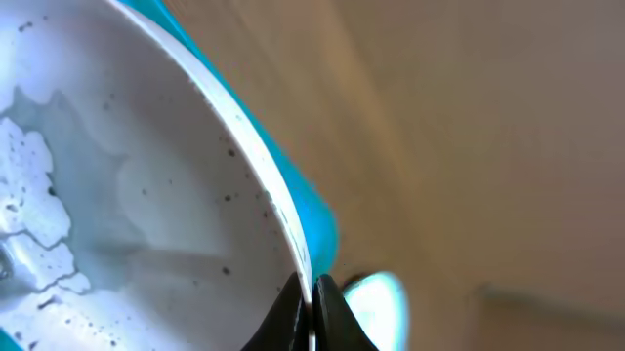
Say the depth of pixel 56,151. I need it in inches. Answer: Maybe 4.6 in.
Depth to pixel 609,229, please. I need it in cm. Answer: Depth: 51.1 cm.
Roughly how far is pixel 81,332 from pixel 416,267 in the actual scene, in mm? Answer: Estimated: 589 mm.
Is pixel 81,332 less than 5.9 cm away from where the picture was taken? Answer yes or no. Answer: no
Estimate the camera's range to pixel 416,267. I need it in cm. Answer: The depth is 62.8 cm.
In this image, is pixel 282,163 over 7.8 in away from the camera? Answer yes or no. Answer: yes
